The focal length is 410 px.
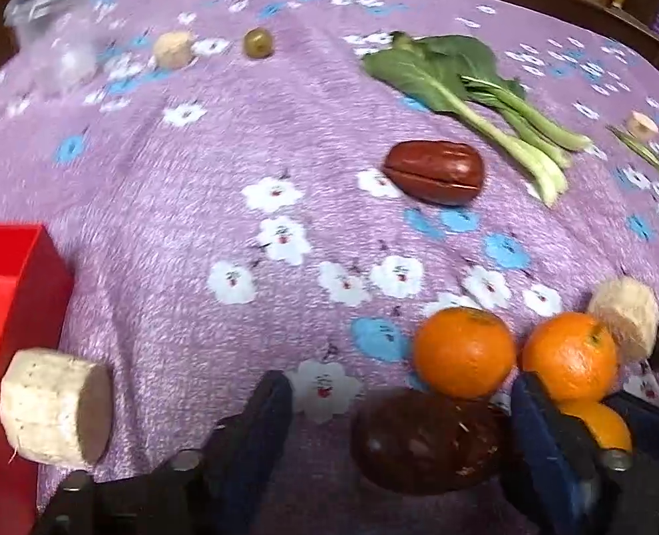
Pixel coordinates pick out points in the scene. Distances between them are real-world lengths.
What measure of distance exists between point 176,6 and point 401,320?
0.406m

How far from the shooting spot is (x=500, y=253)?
17.4 cm

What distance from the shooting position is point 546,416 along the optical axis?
8.3 centimetres

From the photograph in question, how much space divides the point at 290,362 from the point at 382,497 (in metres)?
0.054

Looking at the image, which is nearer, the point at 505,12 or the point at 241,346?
the point at 241,346

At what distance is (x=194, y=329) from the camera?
14.2 centimetres

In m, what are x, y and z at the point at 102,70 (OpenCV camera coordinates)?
(-0.188, -0.152, 0.262)

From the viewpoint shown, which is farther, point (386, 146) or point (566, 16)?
point (566, 16)

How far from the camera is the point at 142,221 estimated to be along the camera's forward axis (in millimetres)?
171

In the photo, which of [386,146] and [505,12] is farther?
[505,12]

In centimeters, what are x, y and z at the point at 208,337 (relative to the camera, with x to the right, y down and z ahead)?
(-4.4, 2.4, 14.1)

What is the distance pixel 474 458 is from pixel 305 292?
0.086 m

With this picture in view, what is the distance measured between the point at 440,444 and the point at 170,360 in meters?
0.094

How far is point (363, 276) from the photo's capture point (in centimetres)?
16.1

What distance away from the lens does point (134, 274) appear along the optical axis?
0.154m

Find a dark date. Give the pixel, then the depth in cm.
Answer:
(426, 440), 9.7 cm

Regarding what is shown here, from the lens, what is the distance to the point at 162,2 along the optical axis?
0.360 metres

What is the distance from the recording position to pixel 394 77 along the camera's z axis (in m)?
0.254
